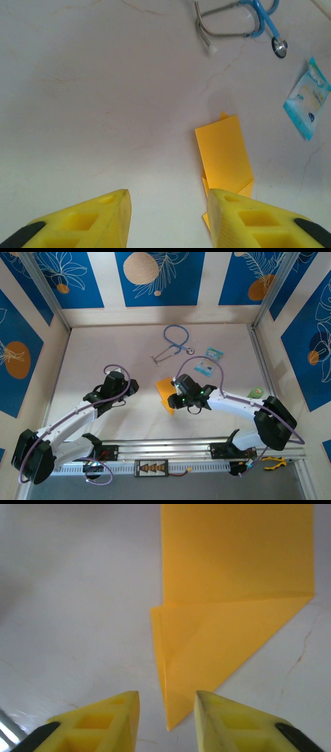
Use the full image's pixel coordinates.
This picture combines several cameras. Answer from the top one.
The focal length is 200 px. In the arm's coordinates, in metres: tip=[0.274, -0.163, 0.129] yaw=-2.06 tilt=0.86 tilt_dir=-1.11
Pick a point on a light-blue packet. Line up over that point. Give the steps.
Light-blue packet: pixel (307, 98)
Spot straight below the gripper: (99, 184)
Gap right in the picture ≈ 0.397 m
Gap up in the picture ≈ 0.148 m
Picture right, in the arm's axes = (cos(yaw), sin(yaw)) = (cos(-2.06), sin(-2.06)) = (-0.470, -0.883)
Picture up, in the arm's axes = (-sin(yaw), cos(yaw)) = (0.883, -0.470)
Move = gap right × picture right + gap up × picture up = 0.397 × (-0.470, -0.883) + 0.148 × (0.883, -0.470) = (-0.056, -0.420) m
Target = tip + move = (0.274, -0.163) + (-0.056, -0.420) = (0.218, -0.583) m
Distance to move = √((-0.056)² + (-0.420)²) = 0.424 m
Lined up before moving (within 0.02 m)? 0.424 ≥ 0.02, so no
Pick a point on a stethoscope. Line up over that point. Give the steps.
Stethoscope: pixel (261, 13)
Spot straight below the gripper: (99, 184)
Gap right in the picture ≈ 0.261 m
Gap up in the picture ≈ 0.285 m
Picture right, in the arm's axes = (cos(yaw), sin(yaw)) = (cos(-2.06), sin(-2.06)) = (-0.470, -0.883)
Picture up, in the arm's axes = (-sin(yaw), cos(yaw)) = (0.883, -0.470)
Move = gap right × picture right + gap up × picture up = 0.261 × (-0.470, -0.883) + 0.285 × (0.883, -0.470) = (0.129, -0.364) m
Target = tip + move = (0.274, -0.163) + (0.129, -0.364) = (0.403, -0.527) m
Distance to move = √(0.129² + (-0.364)²) = 0.386 m
Lined up before moving (within 0.02 m)? 0.386 ≥ 0.02, so no
